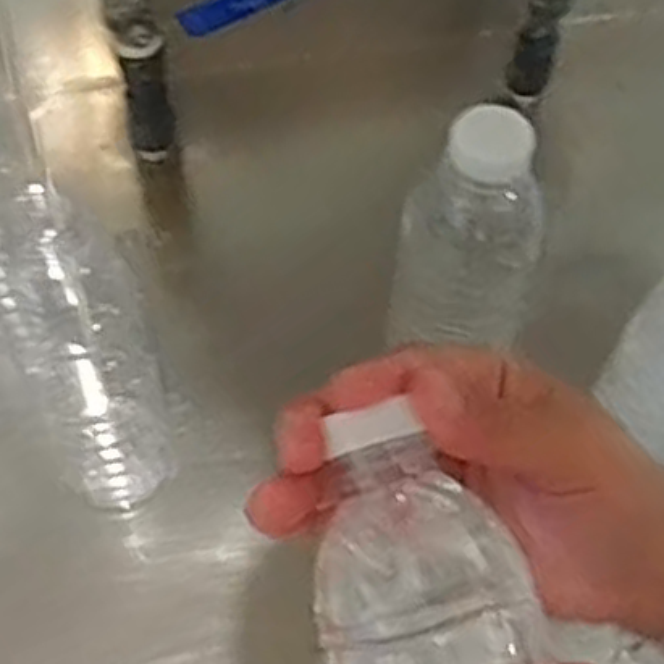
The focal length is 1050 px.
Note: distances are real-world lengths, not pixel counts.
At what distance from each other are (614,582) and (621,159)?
51.7 cm

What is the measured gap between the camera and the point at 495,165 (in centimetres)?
40.5

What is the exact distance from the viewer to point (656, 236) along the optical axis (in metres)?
0.802

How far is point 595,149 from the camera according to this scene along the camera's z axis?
31.30 inches

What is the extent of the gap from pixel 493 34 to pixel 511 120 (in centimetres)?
37.4

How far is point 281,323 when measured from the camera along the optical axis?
84.4cm

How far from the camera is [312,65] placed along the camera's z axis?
30.94 inches

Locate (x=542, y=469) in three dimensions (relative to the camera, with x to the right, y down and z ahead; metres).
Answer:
(0.060, 0.039, 0.301)

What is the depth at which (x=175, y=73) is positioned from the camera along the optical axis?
30.80 inches

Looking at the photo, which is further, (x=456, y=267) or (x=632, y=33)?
(x=632, y=33)

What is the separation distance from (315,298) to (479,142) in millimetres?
451

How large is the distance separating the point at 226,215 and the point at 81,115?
17.1 cm

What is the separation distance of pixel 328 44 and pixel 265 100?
2.53 inches

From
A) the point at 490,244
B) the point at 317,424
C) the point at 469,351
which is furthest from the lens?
the point at 490,244

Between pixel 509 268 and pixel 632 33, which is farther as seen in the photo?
pixel 632 33

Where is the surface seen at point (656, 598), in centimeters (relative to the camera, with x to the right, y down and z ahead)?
(10.1, 8.3, 33.0)

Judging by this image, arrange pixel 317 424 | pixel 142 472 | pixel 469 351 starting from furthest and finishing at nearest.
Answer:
pixel 142 472 > pixel 469 351 > pixel 317 424

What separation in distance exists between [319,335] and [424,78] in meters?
0.219

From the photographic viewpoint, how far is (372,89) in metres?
0.794

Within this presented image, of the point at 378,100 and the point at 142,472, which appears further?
the point at 378,100

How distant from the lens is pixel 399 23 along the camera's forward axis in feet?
2.517

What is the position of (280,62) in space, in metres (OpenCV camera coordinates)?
(-0.039, -0.204, 0.785)

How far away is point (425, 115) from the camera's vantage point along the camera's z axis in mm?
797
